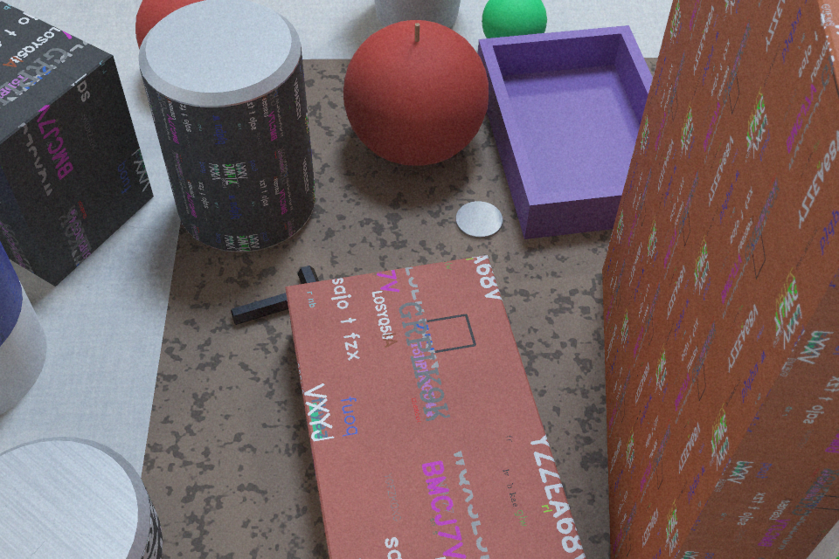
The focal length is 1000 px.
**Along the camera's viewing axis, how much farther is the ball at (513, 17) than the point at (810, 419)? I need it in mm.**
354 mm

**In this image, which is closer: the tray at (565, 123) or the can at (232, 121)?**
the can

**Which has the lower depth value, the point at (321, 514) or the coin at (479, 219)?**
the point at (321, 514)

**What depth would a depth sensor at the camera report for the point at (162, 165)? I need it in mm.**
562 mm

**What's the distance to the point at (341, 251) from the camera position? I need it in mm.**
527 mm

